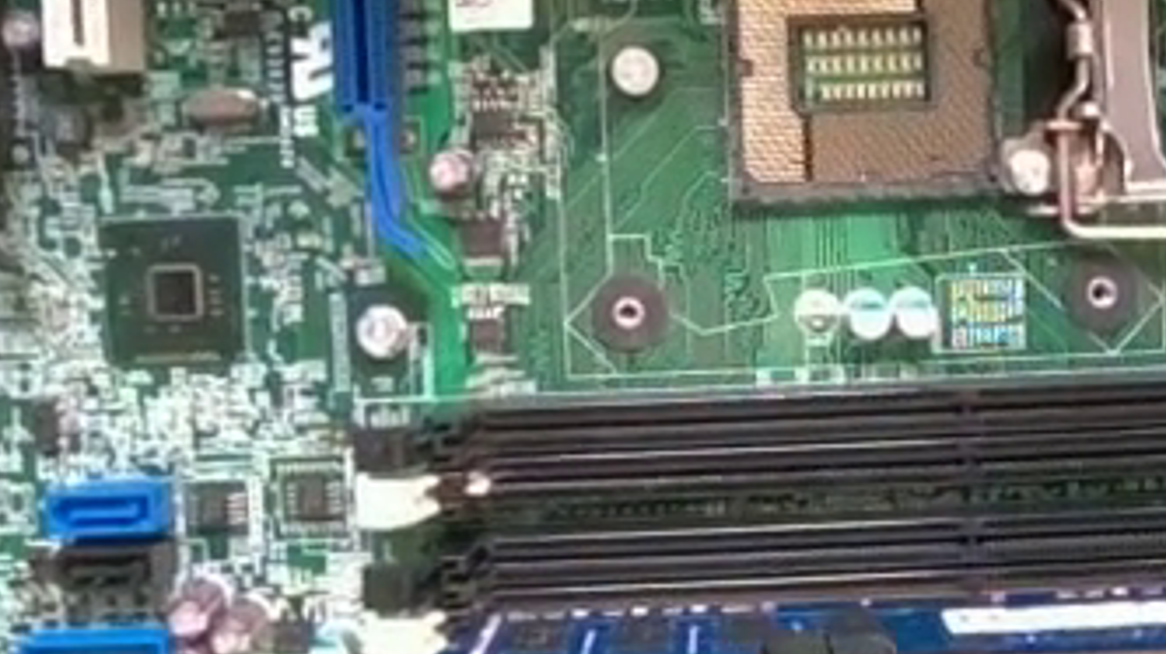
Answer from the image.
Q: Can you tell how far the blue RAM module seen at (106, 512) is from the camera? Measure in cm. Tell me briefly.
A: It's about 21.3 centimetres away.
